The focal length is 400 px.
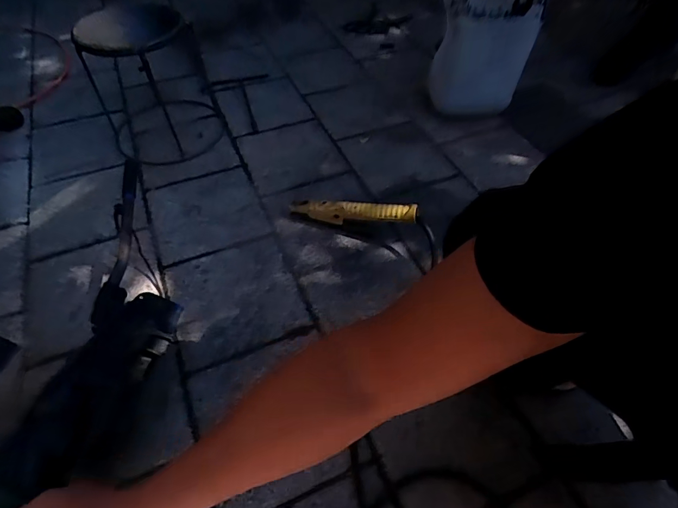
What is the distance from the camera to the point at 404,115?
116.2cm

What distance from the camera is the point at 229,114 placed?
44.19 inches

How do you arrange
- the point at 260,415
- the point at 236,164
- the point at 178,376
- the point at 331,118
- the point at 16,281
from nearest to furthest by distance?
the point at 260,415 → the point at 178,376 → the point at 16,281 → the point at 236,164 → the point at 331,118

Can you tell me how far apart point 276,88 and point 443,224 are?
0.681 meters

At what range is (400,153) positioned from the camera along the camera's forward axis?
1.060 m

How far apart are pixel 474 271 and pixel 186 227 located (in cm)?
74.4

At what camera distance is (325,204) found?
0.863 metres

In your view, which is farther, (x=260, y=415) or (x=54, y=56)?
(x=54, y=56)

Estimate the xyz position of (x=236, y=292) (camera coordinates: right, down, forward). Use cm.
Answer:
(-20.6, 7.7, 79.9)

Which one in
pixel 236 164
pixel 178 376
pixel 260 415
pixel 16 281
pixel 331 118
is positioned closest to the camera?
pixel 260 415

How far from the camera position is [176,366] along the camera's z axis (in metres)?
0.703

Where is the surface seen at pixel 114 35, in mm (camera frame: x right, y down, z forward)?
(-474, -463, 844)

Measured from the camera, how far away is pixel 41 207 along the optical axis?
0.924 metres

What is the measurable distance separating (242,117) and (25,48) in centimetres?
80.2

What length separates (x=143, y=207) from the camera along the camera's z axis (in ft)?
3.040

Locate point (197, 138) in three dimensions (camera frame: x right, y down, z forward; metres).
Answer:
(-0.377, -0.309, 1.066)

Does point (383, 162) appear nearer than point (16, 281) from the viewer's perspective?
No

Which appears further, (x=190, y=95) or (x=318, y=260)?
(x=190, y=95)

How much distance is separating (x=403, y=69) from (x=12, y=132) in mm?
1118

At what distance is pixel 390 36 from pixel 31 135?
1.217 meters

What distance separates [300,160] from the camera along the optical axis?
1.029m

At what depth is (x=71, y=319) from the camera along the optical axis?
75.3 cm

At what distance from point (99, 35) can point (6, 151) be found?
17.04 inches
